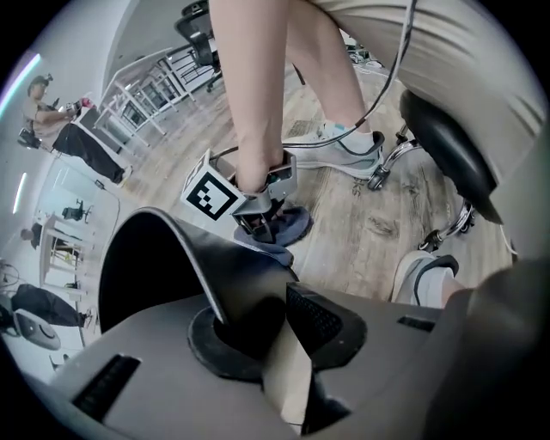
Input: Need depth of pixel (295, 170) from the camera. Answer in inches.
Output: 7.5 inches
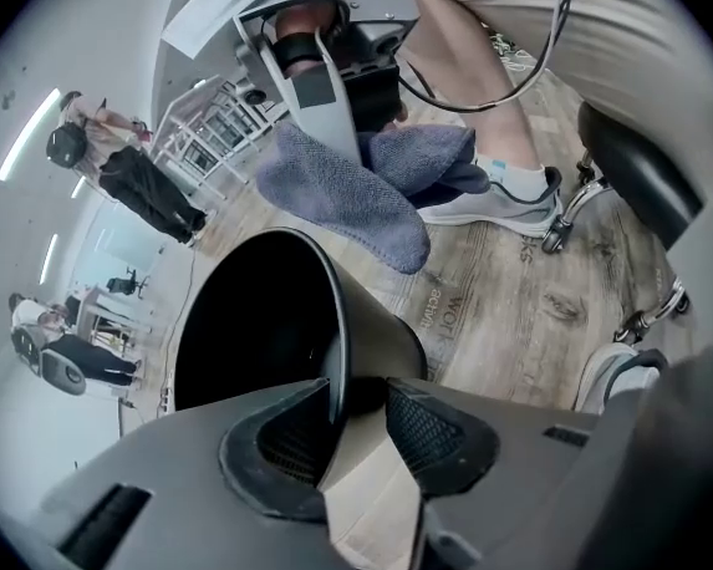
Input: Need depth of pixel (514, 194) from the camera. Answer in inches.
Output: 8.5 inches
